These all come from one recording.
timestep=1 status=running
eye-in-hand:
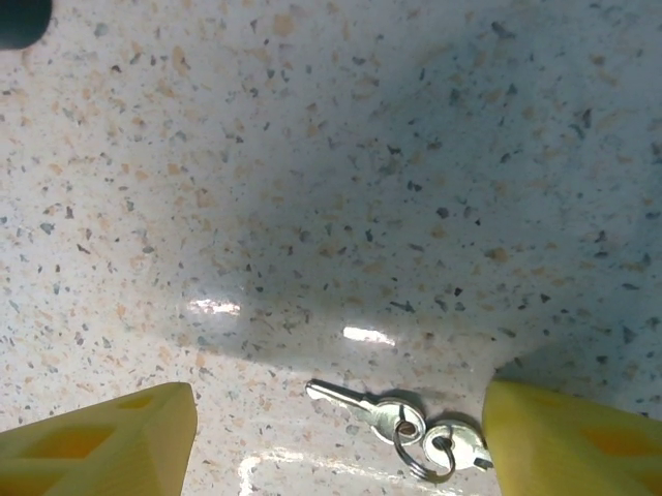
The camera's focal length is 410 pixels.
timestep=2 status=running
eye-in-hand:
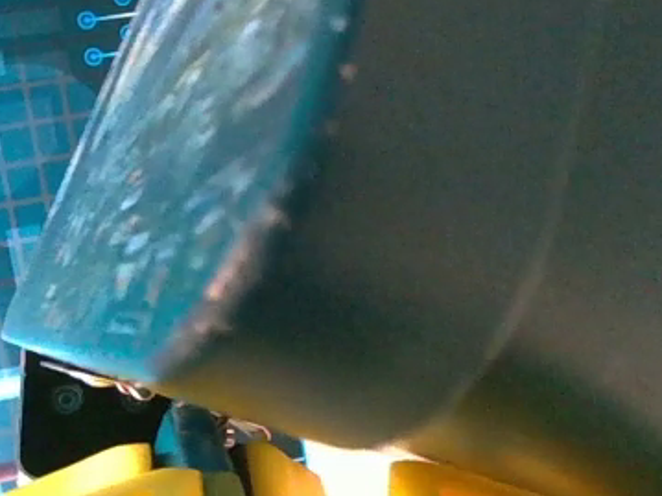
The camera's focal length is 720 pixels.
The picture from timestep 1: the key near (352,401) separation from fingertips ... 0.01 metres
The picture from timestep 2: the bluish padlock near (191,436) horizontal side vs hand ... Left
